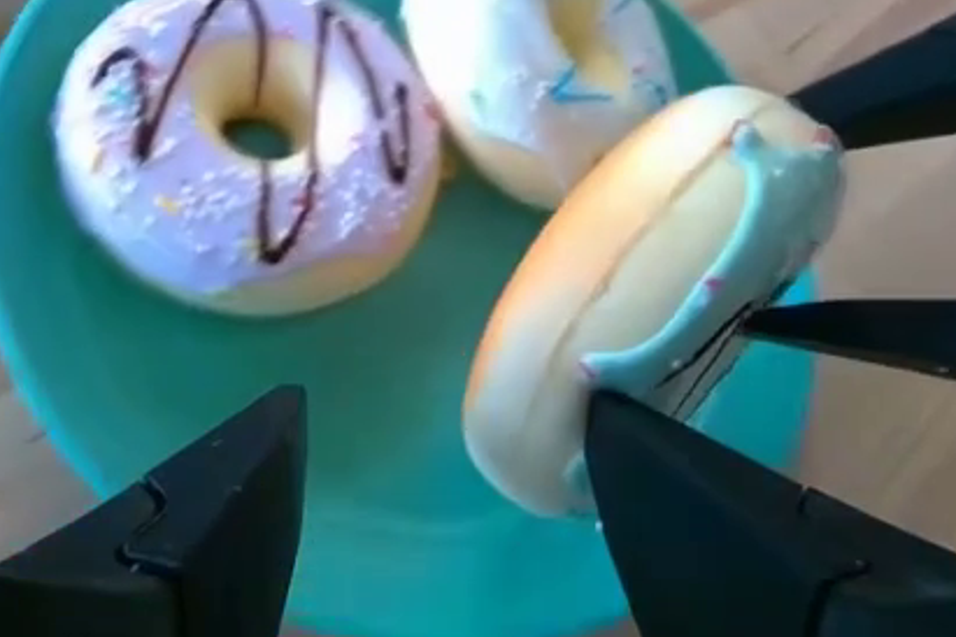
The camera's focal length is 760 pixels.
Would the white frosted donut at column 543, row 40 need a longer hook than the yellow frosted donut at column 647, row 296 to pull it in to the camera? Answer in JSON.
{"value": "yes"}

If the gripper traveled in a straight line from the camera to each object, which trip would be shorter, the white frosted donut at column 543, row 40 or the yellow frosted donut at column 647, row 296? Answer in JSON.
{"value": "the yellow frosted donut"}

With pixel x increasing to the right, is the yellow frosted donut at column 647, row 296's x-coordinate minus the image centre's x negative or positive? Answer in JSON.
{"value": "positive"}

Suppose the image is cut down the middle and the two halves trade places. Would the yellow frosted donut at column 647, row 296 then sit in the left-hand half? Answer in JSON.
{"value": "yes"}

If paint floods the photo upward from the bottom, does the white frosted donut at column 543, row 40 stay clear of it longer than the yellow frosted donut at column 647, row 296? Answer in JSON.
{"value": "yes"}

